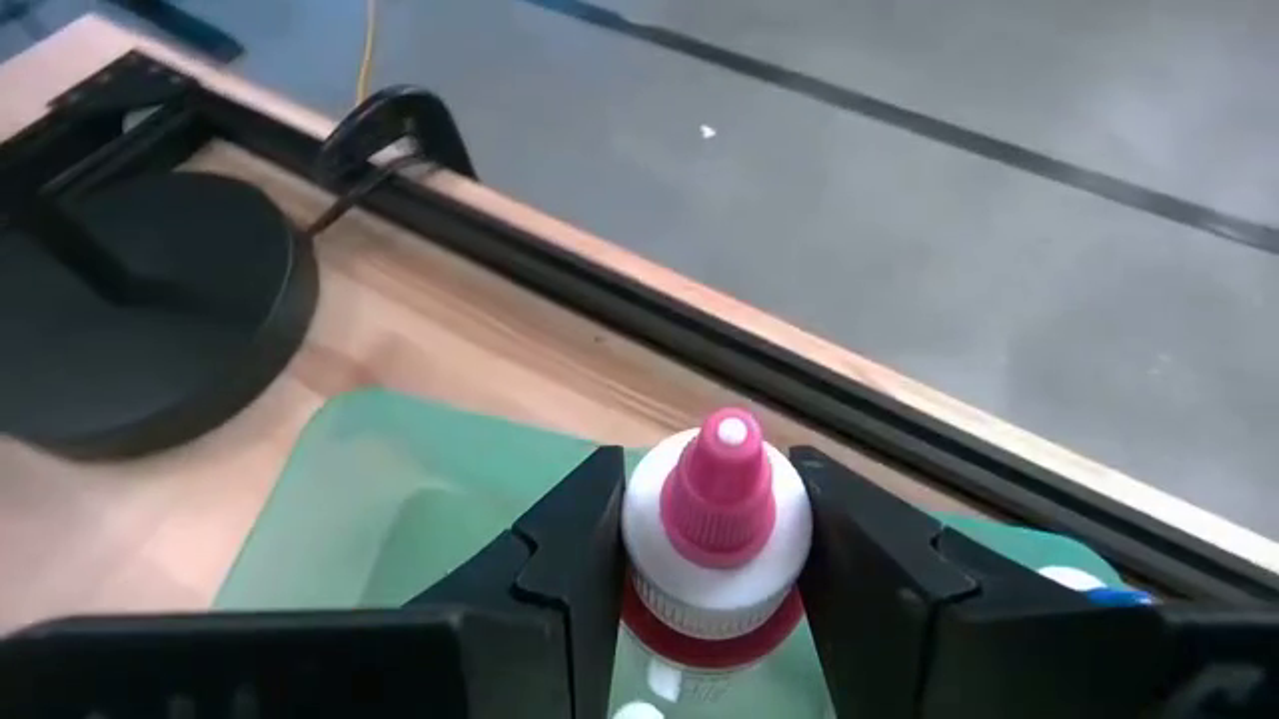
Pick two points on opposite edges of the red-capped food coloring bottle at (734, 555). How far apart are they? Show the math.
True span: about 2.4 cm
Edge pixels: (630, 555), (806, 555)
Apparent span = 806 - 630 = 176 px
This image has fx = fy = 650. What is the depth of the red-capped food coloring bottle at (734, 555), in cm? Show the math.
Distance from the camera = focal length * true span / apparent span = 650 * 2.4 / 176 = 8.9 cm
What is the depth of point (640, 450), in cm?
27.4
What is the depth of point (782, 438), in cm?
27.4
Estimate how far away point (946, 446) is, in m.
0.255
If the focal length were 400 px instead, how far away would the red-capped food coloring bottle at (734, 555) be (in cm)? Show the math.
Distance from the camera = focal length * true span / apparent span = 400 * 2.4 / 176 = 5.5 cm
